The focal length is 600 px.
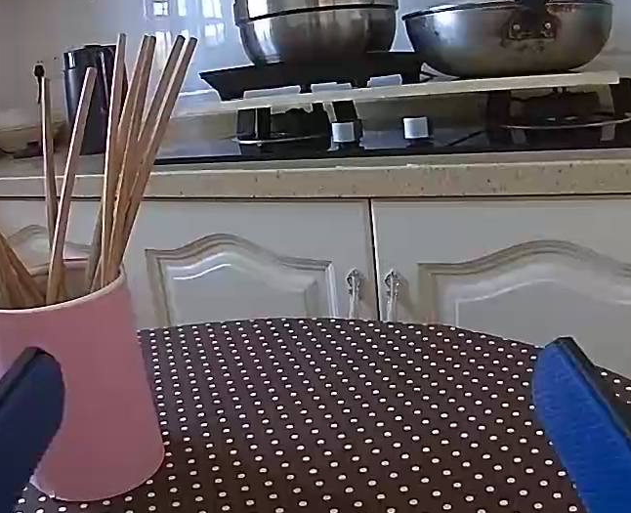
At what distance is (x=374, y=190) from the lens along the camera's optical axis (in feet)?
2.19

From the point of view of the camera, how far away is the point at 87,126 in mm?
1179

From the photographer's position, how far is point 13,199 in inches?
38.29

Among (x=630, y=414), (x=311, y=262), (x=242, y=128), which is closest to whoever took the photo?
(x=630, y=414)

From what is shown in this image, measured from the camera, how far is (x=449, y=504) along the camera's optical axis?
26.6cm

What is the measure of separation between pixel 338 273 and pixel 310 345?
11.10 inches

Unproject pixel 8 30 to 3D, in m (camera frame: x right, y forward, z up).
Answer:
(-0.962, 1.607, 0.680)

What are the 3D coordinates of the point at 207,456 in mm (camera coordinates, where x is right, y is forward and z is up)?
(-59, 322, -114)

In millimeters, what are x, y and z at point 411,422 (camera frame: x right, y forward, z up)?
(55, 338, -97)

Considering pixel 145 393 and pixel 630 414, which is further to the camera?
pixel 145 393

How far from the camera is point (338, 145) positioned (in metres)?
0.81

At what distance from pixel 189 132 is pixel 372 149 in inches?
27.83

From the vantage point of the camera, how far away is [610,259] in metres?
0.58

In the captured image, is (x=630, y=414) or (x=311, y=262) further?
(x=311, y=262)

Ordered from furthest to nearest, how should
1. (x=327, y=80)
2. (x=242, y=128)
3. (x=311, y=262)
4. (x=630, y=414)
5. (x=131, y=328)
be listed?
(x=242, y=128)
(x=327, y=80)
(x=311, y=262)
(x=131, y=328)
(x=630, y=414)

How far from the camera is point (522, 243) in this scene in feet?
2.03

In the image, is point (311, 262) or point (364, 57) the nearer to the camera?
point (311, 262)

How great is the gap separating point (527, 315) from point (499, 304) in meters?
0.04

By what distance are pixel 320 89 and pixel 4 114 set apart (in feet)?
3.54

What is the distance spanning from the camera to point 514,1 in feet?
2.21

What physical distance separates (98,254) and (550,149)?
1.721ft

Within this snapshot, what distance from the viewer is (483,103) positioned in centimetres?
89.5

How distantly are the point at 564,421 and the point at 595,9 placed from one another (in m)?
0.76
